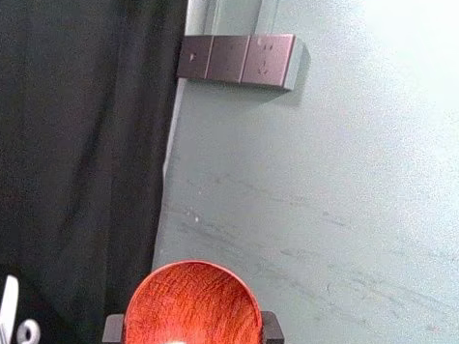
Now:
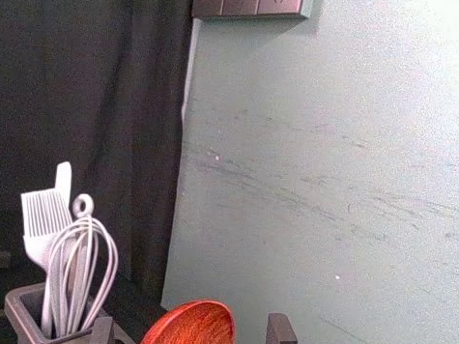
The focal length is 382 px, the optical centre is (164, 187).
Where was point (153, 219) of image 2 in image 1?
[128, 278]
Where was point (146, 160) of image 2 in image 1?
[124, 217]
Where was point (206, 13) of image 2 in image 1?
[191, 74]
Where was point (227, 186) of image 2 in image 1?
[206, 249]
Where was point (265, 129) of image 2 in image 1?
[245, 195]
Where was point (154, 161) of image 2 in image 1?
[132, 218]
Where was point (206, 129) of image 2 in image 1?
[186, 188]
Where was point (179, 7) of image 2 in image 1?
[164, 67]
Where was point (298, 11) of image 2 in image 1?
[281, 84]
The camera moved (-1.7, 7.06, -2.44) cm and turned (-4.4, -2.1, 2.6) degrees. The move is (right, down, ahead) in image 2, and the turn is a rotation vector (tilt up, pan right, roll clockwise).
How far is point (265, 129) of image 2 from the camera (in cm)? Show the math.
Match in image 1: (245, 195)
Lens distortion: small
Corrected for the turn = (245, 195) rotated by (4.4, 2.1, -2.6) degrees = (260, 162)
Parallax in y = 162 - 129 = 33 px
Pixels from centre = 162 - 187 = -25 px
Depth = (focal length × move down - pixels from centre × move ahead) / parallax = (382 × 7.06 - (-25) × (-2.44)) / 33 = (2696.92 - 61) / 33 = 2635.92 / 33 = 79.9 cm
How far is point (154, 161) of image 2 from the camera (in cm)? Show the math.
Match in image 1: (132, 218)
Lens distortion: small
Corrected for the turn = (132, 218) rotated by (4.4, 2.1, -2.6) degrees = (147, 190)
Parallax in y = 190 - 161 = 29 px
Pixels from centre = 190 - 187 = 3 px
Depth = (focal length × move down - pixels from centre × move ahead) / parallax = (382 × 7.06 - 3 × (-2.44)) / 29 = (2696.92 - (-7.32)) / 29 = 2704.24 / 29 = 93.2 cm
